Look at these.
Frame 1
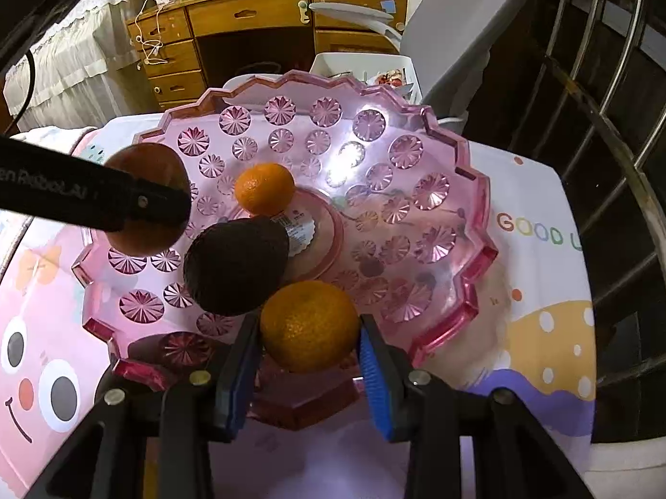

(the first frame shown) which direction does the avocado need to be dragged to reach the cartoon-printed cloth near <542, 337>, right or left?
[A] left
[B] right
[B]

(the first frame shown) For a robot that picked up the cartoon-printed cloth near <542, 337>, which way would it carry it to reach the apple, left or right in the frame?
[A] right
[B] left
[B]

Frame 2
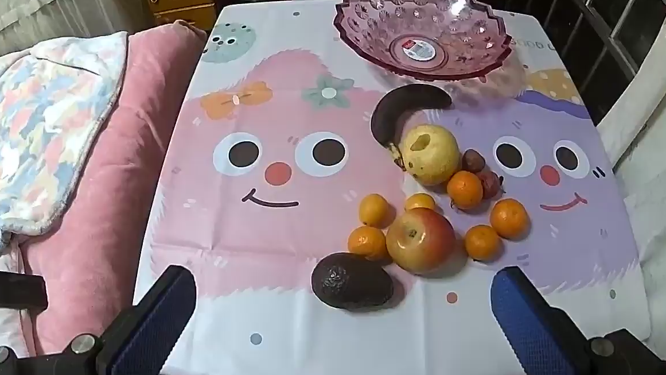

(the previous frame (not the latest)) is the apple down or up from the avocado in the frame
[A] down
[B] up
[B]

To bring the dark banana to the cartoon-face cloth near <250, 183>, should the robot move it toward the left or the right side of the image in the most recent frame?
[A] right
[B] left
[B]

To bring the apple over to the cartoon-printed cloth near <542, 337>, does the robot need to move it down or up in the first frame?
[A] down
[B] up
[A]

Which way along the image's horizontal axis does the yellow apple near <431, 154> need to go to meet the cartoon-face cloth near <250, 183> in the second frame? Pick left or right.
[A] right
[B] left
[B]

